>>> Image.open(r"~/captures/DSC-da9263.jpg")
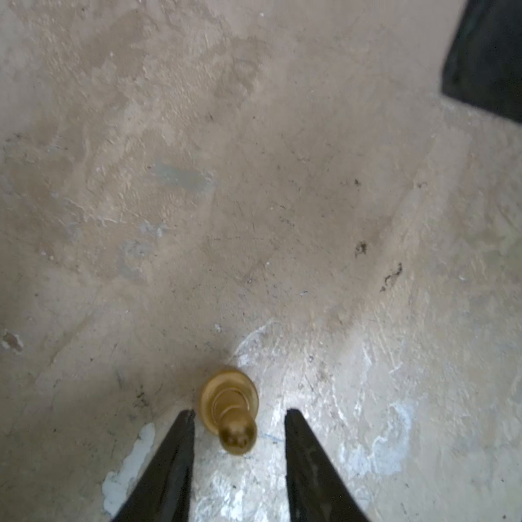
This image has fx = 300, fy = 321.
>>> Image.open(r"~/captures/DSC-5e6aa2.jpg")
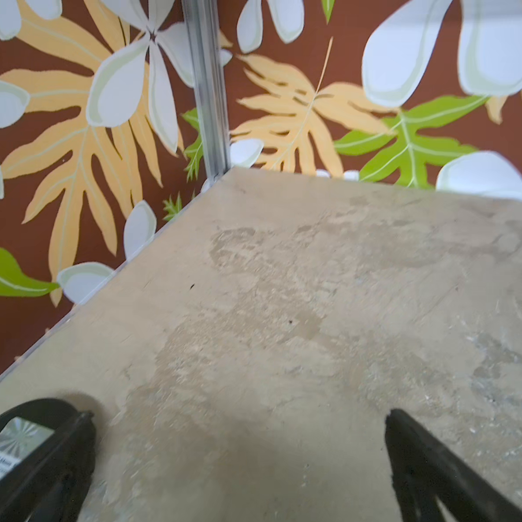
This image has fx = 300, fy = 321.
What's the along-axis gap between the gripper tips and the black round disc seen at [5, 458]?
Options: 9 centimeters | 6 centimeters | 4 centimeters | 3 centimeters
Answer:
4 centimeters
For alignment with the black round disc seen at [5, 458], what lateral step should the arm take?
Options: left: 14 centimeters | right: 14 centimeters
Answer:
left: 14 centimeters
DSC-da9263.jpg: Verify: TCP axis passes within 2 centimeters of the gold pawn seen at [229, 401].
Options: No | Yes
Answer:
Yes
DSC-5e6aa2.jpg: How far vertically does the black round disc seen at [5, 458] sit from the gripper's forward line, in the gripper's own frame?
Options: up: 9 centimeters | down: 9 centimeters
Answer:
down: 9 centimeters
